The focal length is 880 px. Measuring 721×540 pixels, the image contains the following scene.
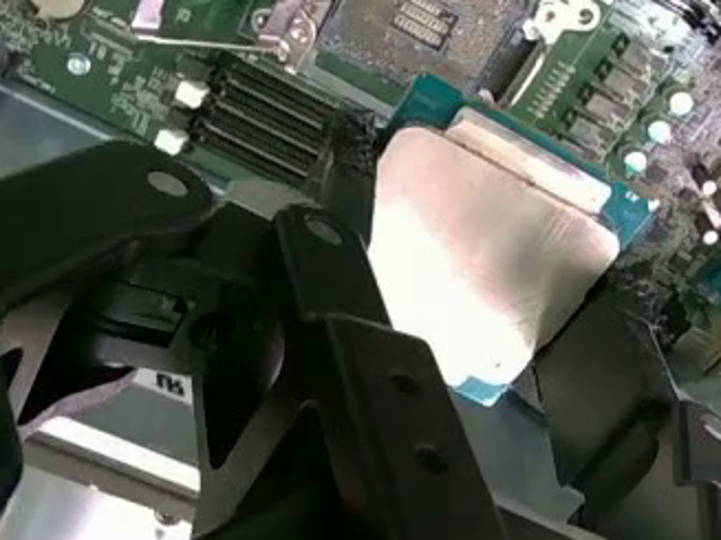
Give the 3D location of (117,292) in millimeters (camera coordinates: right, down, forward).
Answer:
(-27, 3, 100)

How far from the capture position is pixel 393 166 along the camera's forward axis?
13.8 centimetres

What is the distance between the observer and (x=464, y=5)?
0.293 m

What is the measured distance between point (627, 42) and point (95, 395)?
0.248m

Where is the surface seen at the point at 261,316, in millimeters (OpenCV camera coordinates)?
(-12, 6, 106)

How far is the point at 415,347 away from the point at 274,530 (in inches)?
1.04

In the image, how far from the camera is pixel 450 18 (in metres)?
0.295

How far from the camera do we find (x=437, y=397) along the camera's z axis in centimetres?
8.5

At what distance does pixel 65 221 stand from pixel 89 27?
0.798ft

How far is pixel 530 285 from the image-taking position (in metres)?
0.149

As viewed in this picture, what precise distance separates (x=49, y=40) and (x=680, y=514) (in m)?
0.284

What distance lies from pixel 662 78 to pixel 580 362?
0.641 feet

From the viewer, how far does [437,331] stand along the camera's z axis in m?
0.155

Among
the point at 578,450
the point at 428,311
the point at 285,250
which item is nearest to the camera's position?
the point at 285,250

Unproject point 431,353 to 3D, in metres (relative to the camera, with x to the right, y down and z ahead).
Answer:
(0.007, 0.009, 0.091)

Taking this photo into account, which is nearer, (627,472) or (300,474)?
(300,474)

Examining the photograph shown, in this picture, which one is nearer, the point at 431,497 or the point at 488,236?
the point at 431,497

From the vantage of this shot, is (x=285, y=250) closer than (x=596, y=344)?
Yes

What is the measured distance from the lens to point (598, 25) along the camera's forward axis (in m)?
0.297

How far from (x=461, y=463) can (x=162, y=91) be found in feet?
0.886

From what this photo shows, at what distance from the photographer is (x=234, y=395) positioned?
0.354ft

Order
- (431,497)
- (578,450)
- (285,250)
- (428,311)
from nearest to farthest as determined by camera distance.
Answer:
1. (431,497)
2. (285,250)
3. (578,450)
4. (428,311)

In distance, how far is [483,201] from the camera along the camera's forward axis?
14.0 centimetres
